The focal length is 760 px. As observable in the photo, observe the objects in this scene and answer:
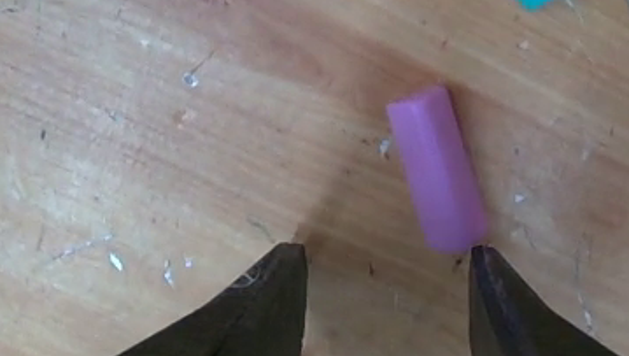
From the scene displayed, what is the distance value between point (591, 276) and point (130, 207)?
95 millimetres

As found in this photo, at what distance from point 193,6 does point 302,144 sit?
0.033m

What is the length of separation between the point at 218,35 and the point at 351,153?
0.034m

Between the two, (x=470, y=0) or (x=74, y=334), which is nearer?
(x=470, y=0)

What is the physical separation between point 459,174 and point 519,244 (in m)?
0.022

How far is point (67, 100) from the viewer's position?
153mm

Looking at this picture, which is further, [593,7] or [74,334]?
[74,334]

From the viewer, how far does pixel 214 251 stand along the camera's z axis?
15.7 cm

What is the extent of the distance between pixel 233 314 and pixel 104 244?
58 millimetres

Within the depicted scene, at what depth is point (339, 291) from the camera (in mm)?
156

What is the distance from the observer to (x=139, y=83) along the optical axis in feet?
0.496

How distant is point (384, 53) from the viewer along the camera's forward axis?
14.6cm

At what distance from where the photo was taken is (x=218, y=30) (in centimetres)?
14.8

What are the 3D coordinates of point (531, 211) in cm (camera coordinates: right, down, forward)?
(4.4, 0.7, 15.0)

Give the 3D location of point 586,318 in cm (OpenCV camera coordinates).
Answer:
(5.7, 3.0, 15.4)

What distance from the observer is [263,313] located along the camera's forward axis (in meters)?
0.111

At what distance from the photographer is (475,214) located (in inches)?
5.68

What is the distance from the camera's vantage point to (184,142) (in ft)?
0.501

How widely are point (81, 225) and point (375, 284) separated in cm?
6.0

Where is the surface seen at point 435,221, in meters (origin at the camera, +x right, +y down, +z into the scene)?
(0.024, 0.009, 0.145)
